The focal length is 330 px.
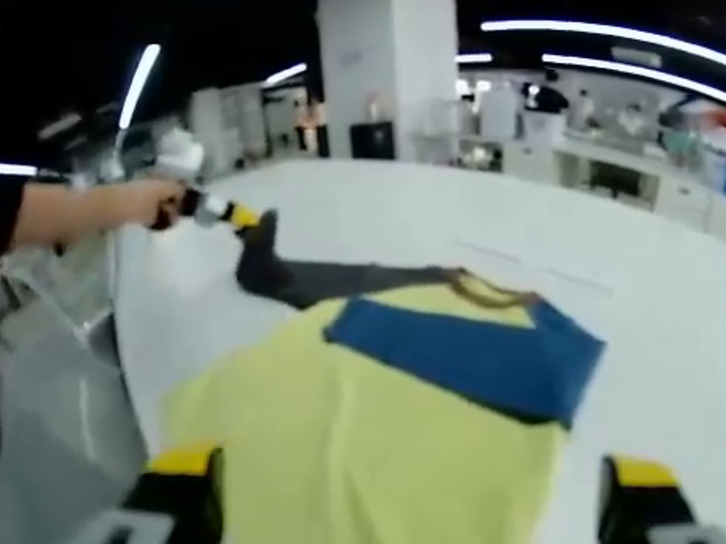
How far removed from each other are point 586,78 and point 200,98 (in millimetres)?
6896

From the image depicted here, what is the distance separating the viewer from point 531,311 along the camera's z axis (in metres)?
0.373

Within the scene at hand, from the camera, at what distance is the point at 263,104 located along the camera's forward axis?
557.9 cm

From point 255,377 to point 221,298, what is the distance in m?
0.217

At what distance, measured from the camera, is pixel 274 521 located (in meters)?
0.192

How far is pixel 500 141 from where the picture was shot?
2.164 metres

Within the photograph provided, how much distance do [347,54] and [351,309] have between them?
9.948ft

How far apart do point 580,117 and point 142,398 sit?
603.7cm

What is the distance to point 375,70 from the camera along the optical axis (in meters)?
2.529

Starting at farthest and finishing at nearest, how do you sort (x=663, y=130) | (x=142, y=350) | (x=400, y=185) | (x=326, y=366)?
(x=663, y=130), (x=400, y=185), (x=142, y=350), (x=326, y=366)

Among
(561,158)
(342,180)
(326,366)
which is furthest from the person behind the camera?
(561,158)

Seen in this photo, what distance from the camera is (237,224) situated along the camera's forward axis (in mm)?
475

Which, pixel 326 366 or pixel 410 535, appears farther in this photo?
pixel 326 366

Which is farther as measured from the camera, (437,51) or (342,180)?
(437,51)

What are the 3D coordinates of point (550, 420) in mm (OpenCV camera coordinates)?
(159, 126, 229)

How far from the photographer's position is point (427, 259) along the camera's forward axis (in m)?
0.542

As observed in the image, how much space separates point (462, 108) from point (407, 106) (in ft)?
1.618

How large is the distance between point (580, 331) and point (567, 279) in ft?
0.457

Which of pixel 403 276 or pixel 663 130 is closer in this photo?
pixel 403 276

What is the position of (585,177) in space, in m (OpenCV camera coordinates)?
(2.060, -0.957, 2.530)

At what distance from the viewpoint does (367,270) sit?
52.6 centimetres

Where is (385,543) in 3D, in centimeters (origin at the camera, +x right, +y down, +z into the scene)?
(0.9, 18.3, 16.9)

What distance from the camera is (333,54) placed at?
2697mm
